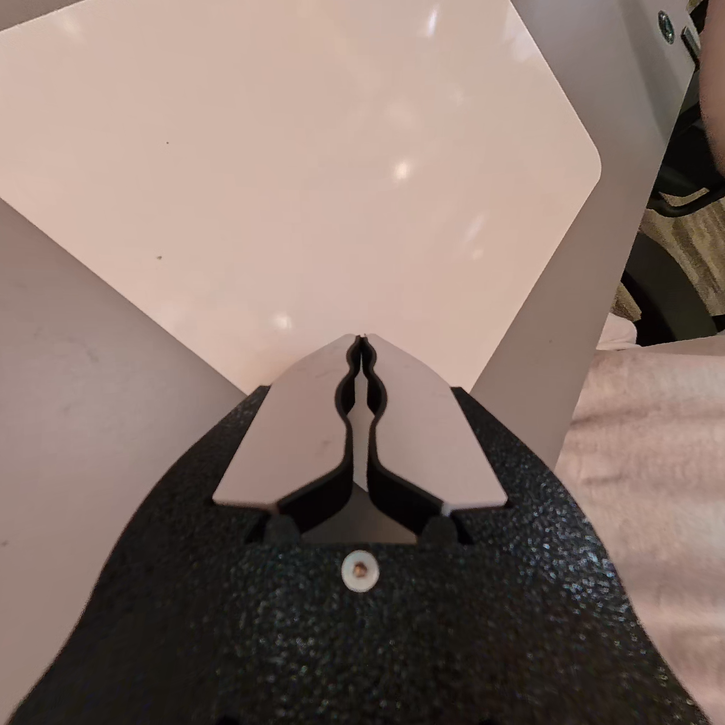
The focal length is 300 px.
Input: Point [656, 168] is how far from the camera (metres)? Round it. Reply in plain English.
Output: 0.30 metres, roughly.
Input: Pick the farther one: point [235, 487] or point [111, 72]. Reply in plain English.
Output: point [111, 72]
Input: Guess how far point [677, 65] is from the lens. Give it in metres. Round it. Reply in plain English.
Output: About 0.34 metres from the camera.
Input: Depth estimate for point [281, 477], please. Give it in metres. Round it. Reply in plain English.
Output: Roughly 0.07 metres from the viewpoint.
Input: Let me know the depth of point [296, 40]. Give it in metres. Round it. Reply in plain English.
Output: The camera is 0.15 metres from point [296, 40].
